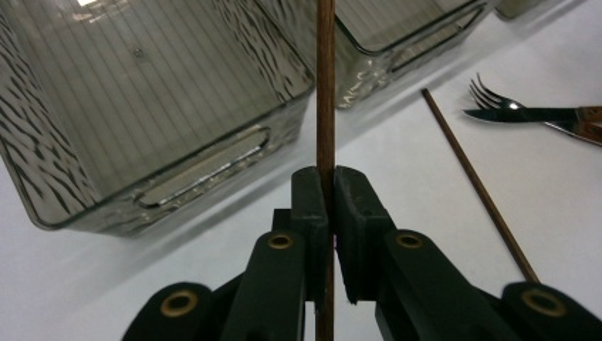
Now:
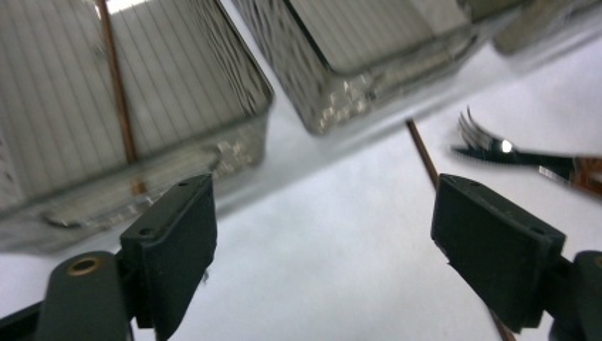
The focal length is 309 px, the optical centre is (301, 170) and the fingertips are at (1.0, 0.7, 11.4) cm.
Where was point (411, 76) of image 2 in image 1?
[426, 49]
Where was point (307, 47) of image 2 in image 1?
[337, 32]
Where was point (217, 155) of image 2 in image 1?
[267, 137]
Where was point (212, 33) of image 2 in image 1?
[243, 26]
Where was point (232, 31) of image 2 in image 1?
[272, 25]
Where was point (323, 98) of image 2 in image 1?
[350, 77]
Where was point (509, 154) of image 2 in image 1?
[517, 112]
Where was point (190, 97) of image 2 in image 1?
[226, 87]
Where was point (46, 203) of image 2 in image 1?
[140, 186]
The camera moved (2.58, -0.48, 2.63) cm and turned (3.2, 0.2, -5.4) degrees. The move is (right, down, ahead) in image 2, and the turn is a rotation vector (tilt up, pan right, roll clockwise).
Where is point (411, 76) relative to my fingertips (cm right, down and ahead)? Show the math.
In image 1: (426, 49)
Lens distortion: small, but the parallax is too slight for a reliable depth
Depth ≈ 21.1 cm
Right of the camera = (x − centre x) × depth ÷ focal length = (411 − 301) × 21.1 ÷ 309 = 7.5 cm
Down from the camera = (y − centre y) × depth ÷ focal length = (76 − 170) × 21.1 ÷ 309 = -6.4 cm
From the fingertips = (right, down, depth) − fingertips = (7.5, -6.4, 21.1) − (1.0, 0.7, 11.4) = (6.5, -7.1, 9.7) cm
Is that point where the fingertips would close? no
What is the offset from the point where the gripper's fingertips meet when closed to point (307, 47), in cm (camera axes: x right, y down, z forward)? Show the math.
In image 1: (337, 32)
Lens distortion: small
Corrected for the turn = (337, 32) rotated by (-3.2, -0.2, 5.4) degrees = (347, 56)
Shift in x = 347 − 307 = 40 px
Pixels from centre = 347 − 301 = 46 px
Depth = (focal length × move right − pixels from centre × move ahead) ÷ shift = (309 × 2.58 − 46 × 2.63) ÷ 40 = (797.22 − 120.98) ÷ 40 = 676.24 ÷ 40 = 16.9 cm
Right of the camera = (x − centre x) × depth ÷ focal length = (307 − 301) × 16.9 ÷ 309 = 0.3 cm
Down from the camera = (y − centre y) × depth ÷ focal length = (47 − 170) × 16.9 ÷ 309 = -6.7 cm
From the fingertips = (right, down, depth) − fingertips = (0.3, -6.7, 16.9) − (1.0, 0.7, 11.4) = (-0.7, -7.4, 5.5) cm
Is that point where the fingertips would close? no
